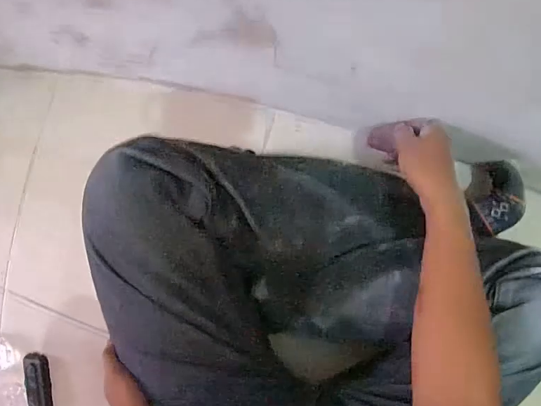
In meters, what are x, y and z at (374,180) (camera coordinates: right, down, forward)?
(0.130, -0.030, 0.532)

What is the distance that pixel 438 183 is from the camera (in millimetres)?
414

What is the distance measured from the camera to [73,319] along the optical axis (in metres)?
0.647

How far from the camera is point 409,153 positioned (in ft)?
1.435

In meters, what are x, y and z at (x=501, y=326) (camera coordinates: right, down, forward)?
(0.242, 0.125, 0.390)

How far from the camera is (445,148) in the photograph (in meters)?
0.446

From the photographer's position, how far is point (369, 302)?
1.535 ft

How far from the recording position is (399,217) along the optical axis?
0.510m

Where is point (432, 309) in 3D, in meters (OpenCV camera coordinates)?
(0.152, 0.098, 0.375)

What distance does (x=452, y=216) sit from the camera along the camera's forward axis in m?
0.400

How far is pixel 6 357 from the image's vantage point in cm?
64.8

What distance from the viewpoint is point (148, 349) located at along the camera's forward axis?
419mm
